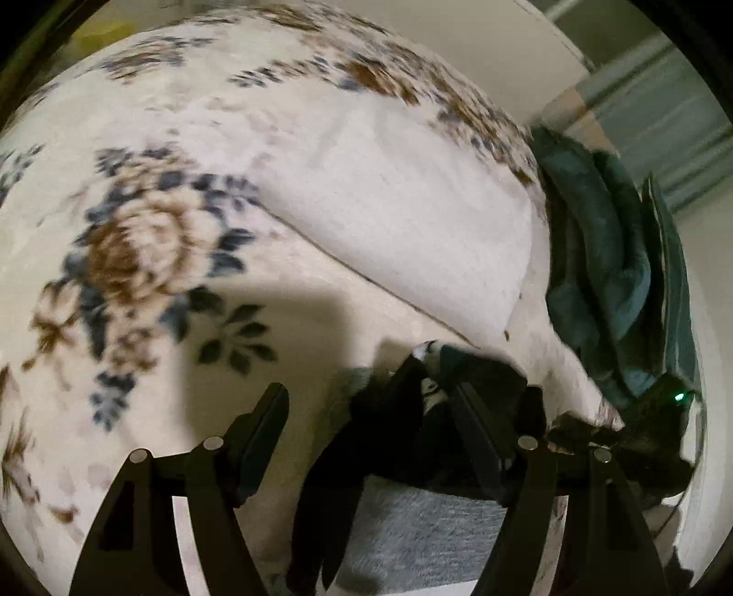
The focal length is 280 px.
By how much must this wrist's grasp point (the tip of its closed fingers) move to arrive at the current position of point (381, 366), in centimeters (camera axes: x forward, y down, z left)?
(9.2, 1.0, -0.8)

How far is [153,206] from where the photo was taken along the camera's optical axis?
15.8 cm

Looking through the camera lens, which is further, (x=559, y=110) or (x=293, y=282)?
(x=559, y=110)

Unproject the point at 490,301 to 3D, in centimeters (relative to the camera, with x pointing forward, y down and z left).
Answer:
(24.7, -0.7, -11.0)

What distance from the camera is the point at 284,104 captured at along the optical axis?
0.255 metres

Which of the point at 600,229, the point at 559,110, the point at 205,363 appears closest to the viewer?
the point at 205,363

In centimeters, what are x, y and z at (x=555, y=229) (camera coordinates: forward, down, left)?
(51.2, -17.7, -40.5)

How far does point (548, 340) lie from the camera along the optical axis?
38.0 centimetres

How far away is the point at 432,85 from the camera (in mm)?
487

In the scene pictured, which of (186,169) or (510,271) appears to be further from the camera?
(510,271)

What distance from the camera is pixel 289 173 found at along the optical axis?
7.48 inches

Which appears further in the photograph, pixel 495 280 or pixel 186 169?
pixel 495 280

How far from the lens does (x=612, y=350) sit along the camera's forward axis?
36.5 centimetres

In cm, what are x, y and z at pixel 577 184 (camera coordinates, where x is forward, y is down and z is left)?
(49.3, -29.6, -48.6)

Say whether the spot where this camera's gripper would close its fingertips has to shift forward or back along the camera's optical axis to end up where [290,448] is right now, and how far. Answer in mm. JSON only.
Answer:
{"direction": "forward", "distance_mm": 37}

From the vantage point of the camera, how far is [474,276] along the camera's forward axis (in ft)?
0.787

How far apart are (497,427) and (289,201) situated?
7.67 inches

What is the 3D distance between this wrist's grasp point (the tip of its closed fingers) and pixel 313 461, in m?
0.090

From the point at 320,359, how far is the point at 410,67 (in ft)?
2.232

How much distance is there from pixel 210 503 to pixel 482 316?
24.8 centimetres

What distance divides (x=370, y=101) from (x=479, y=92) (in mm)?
774

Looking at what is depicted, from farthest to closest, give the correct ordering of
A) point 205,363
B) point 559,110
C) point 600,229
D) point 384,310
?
point 559,110
point 600,229
point 384,310
point 205,363

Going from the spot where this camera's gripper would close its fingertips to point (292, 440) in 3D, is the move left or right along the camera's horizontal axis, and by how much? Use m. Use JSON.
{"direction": "left", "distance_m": 0.053}

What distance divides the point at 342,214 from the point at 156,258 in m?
0.142

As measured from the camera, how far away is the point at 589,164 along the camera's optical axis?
52.5cm

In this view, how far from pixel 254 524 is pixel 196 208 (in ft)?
0.755

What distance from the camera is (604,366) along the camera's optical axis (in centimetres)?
39.4
